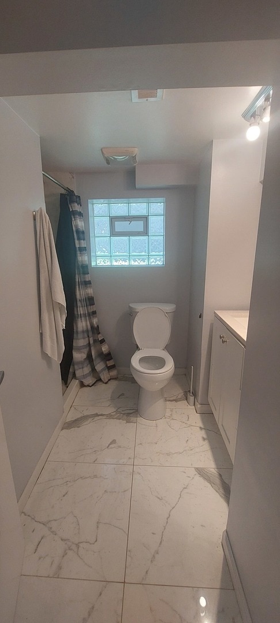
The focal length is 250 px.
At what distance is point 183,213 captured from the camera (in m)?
2.34

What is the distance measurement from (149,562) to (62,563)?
0.38 metres

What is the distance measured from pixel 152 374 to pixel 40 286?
959mm

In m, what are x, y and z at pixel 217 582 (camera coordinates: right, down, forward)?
(0.32, 1.11, 1.04)

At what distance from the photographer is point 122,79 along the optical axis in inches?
28.3

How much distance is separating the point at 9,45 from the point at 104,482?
185 cm

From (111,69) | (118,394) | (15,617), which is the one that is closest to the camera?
(111,69)

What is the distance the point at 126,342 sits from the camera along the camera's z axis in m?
2.63

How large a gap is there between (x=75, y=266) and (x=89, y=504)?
1.72 metres

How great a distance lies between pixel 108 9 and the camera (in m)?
0.59

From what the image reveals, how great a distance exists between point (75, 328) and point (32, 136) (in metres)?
1.44

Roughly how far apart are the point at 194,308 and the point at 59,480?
1601mm

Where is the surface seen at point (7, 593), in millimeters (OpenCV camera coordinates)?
(-454, 964, 863)

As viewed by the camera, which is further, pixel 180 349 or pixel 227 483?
pixel 180 349

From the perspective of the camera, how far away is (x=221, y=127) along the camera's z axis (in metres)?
1.44

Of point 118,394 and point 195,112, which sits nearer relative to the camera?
point 195,112

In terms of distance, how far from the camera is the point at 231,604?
3.20ft

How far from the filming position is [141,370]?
186 centimetres

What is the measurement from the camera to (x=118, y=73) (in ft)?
2.27

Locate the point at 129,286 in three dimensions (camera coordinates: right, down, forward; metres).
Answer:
(-0.11, -0.24, 2.50)

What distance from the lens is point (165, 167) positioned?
2.07 m

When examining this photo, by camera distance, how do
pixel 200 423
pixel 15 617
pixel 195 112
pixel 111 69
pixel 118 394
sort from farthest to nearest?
pixel 118 394
pixel 200 423
pixel 195 112
pixel 15 617
pixel 111 69

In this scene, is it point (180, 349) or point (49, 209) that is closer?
point (49, 209)
